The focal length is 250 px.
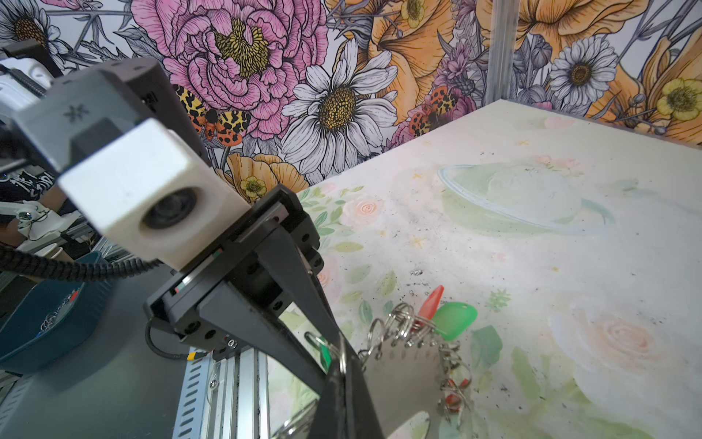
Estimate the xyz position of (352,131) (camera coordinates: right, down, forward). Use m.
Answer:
(0.022, -0.249, 0.656)

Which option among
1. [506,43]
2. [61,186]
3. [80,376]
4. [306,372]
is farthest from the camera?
[506,43]

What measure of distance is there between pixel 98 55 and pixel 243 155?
28.5 cm

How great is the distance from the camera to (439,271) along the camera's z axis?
14.08 inches

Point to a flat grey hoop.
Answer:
(402,372)

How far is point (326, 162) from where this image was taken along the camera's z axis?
0.679 metres

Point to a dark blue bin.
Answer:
(49, 315)

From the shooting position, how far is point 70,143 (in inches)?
2.60

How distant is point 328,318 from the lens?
126mm

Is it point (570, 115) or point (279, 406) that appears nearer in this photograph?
point (279, 406)

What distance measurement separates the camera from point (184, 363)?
0.383 metres

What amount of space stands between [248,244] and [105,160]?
0.077 meters

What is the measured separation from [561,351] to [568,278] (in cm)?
9.2

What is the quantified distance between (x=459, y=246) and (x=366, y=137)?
1.354 ft

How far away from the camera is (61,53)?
0.439m

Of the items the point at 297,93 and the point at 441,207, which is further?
the point at 297,93

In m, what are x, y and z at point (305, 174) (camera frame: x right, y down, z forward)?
(-0.108, -0.147, 0.681)

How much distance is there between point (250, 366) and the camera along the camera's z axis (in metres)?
0.346

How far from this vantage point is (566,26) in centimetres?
50.6
